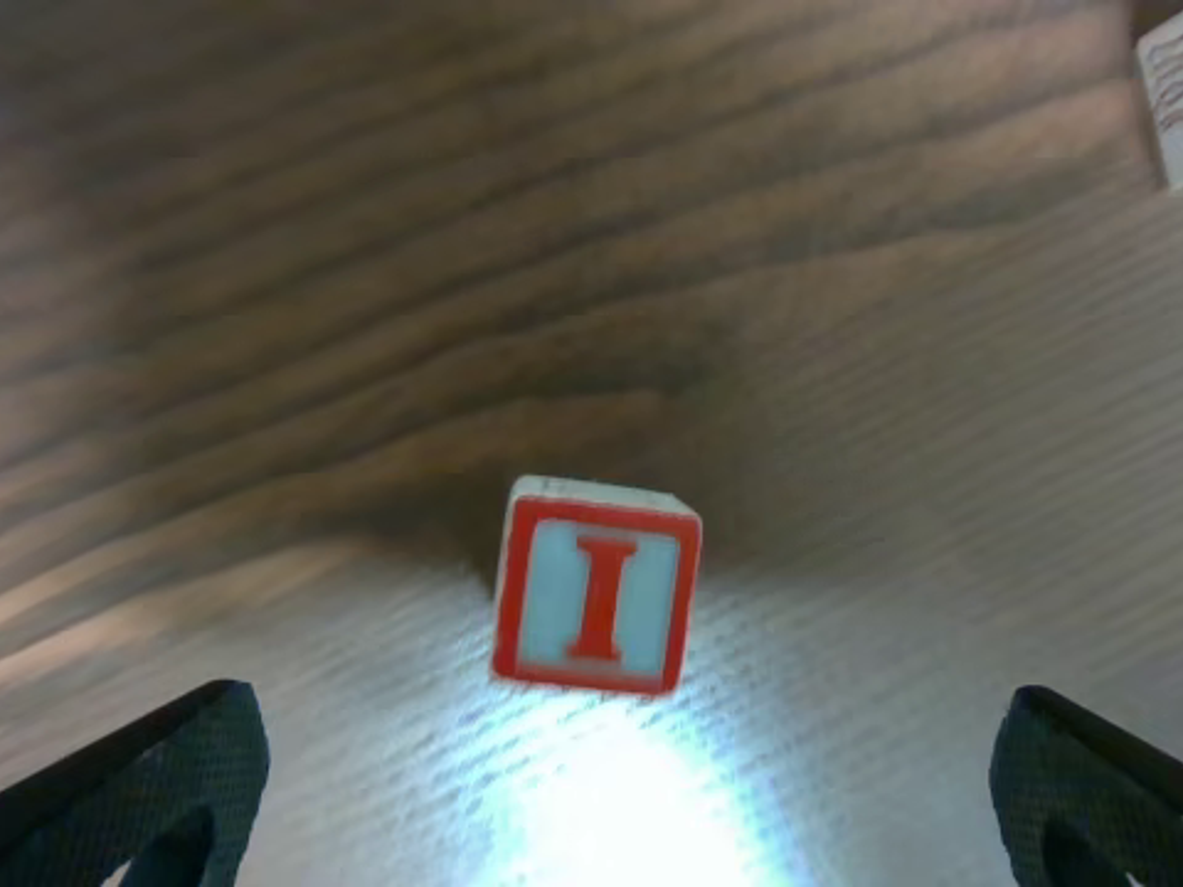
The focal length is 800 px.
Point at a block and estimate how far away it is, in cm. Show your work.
Position in the image: (602, 540)
Edge pixels: (498, 573), (688, 601)
Size in the image = √((688 - 498)² + (601 - 573)²) = 192 px
Actual size ≈ 3.0 cm
Depth = focal length · actual size / size in the image = 800 · 3.0 / 192 = 12.5 cm
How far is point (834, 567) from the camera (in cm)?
15.9
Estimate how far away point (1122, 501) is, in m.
0.164
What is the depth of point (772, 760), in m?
0.159
